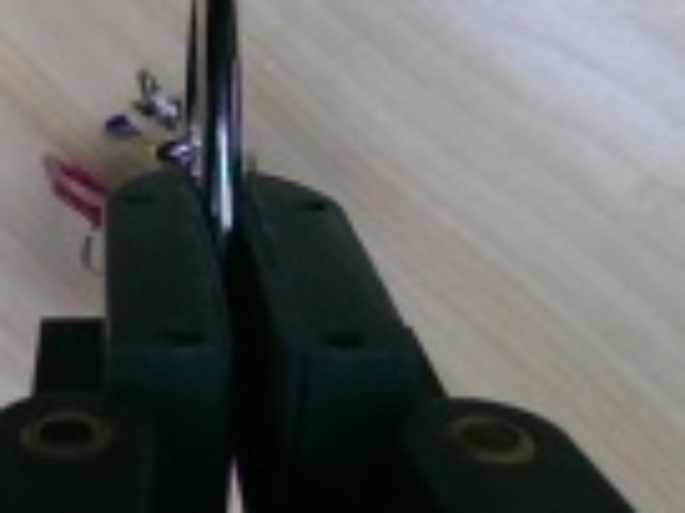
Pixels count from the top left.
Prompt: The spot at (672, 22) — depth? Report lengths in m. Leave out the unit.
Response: 0.307

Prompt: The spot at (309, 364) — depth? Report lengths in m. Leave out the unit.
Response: 0.079

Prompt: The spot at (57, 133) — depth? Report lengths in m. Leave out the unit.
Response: 0.270

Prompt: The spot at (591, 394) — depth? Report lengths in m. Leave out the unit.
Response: 0.319

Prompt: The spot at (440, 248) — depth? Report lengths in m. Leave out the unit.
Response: 0.301

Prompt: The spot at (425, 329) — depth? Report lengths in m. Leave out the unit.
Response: 0.303

